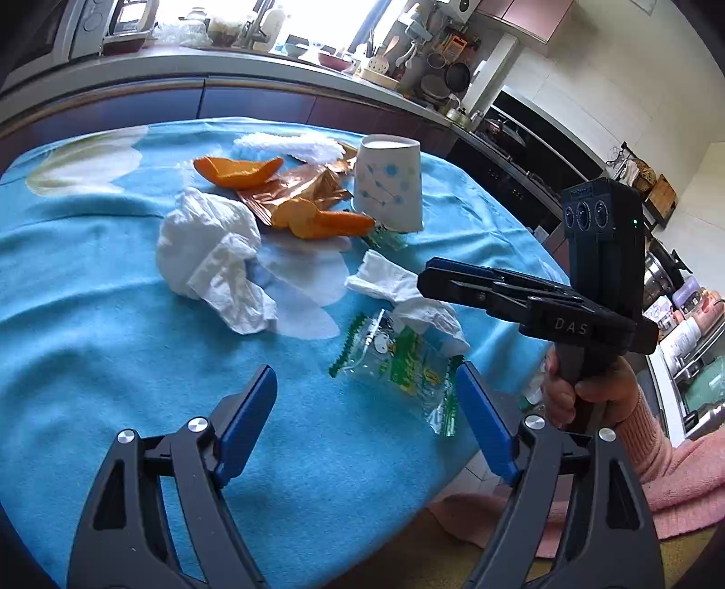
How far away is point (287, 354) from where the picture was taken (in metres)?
0.142

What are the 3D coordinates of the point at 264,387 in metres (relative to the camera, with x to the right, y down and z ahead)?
(-0.039, 0.036, 0.099)

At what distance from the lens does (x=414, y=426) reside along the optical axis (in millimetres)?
145

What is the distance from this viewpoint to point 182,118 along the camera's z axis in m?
0.393

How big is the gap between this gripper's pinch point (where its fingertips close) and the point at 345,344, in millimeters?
34

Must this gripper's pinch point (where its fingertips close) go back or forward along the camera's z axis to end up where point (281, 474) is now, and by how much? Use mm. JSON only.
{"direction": "back", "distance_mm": 31}

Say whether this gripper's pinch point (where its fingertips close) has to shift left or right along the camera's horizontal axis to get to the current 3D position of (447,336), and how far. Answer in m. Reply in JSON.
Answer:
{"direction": "right", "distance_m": 0.052}

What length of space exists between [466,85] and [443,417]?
2.194 m

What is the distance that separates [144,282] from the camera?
123 millimetres

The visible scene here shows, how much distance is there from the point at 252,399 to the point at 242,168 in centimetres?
19.8

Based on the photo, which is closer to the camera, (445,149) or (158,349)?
(158,349)

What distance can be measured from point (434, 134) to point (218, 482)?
159.5 centimetres

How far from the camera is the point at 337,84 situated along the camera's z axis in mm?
635

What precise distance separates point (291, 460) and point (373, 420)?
0.163 feet

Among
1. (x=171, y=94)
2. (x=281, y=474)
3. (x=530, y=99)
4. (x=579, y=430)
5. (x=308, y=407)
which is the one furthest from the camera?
(x=530, y=99)

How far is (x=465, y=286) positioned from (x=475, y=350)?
0.296ft

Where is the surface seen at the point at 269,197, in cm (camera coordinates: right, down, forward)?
(-7.8, -7.9, 21.1)

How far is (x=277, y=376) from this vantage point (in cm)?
13.1

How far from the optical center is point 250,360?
0.129 m

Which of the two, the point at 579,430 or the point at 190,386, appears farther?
the point at 579,430

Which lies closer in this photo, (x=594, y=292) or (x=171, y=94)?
(x=594, y=292)

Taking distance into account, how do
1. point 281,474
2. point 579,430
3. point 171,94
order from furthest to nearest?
point 171,94 → point 579,430 → point 281,474

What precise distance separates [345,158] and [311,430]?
0.319 metres

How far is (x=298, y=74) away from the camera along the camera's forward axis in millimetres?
521

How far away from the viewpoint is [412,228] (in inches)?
9.48

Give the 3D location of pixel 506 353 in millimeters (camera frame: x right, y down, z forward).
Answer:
(129, 54, 228)

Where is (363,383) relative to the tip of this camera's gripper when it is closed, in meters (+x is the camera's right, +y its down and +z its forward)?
(-0.001, 0.015, 0.019)
